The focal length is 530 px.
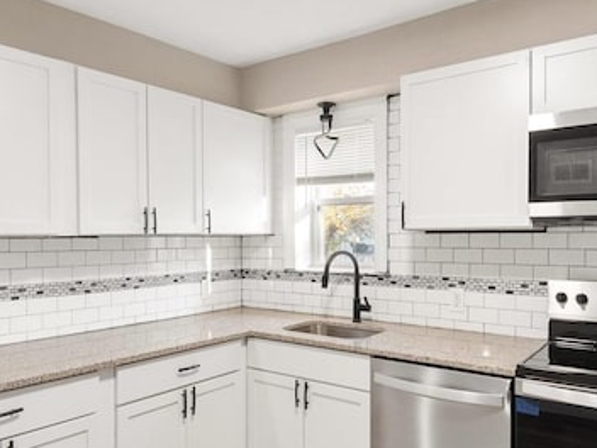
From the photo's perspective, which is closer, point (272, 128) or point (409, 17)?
point (409, 17)

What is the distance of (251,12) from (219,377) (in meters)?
1.93

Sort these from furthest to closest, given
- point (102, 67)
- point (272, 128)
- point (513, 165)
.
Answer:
point (272, 128) → point (102, 67) → point (513, 165)

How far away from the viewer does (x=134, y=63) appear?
3.12m

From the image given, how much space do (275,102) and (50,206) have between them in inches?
66.7

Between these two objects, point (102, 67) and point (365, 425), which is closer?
point (365, 425)

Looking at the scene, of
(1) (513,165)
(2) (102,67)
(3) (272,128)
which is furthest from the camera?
(3) (272,128)

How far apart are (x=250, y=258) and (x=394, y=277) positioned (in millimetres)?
1182

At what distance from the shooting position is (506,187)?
246cm

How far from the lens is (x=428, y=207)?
8.79 ft

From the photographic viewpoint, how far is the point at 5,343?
251 centimetres

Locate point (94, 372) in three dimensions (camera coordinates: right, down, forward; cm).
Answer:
(-86, 62, 217)

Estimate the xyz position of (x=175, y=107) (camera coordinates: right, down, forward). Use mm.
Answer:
(-703, -658, 3049)

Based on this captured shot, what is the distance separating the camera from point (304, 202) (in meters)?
3.71

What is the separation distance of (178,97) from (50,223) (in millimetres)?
1078

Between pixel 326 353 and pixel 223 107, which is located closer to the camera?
pixel 326 353

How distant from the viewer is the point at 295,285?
3655mm

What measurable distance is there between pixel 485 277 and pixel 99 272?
2.13 metres

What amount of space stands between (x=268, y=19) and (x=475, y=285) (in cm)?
183

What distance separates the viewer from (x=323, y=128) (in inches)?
141

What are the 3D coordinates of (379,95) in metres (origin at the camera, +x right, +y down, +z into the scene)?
(0.49, -0.78, 3.33)

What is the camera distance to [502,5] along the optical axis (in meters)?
2.68

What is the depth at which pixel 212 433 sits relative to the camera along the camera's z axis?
270 cm
